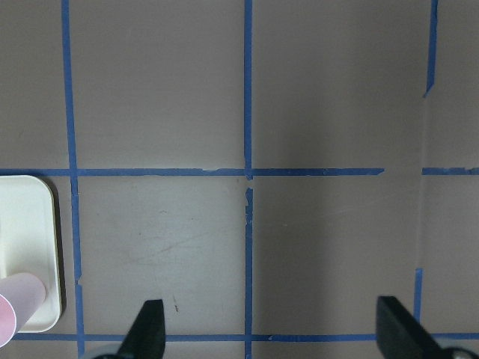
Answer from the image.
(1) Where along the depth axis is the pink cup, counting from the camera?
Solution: around 17.3 inches
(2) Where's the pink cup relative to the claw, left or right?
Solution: left
